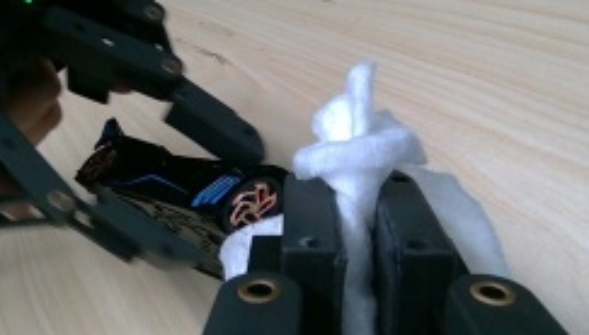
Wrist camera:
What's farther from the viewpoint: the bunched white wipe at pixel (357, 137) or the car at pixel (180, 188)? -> The car
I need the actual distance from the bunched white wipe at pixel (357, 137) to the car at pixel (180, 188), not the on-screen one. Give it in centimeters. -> Roughly 9 cm
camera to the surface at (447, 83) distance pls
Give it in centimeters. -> Roughly 26 cm
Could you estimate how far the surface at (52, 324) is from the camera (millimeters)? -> Roughly 262 mm
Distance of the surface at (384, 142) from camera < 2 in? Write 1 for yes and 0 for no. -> 0
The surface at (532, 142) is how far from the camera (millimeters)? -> Roughly 217 mm
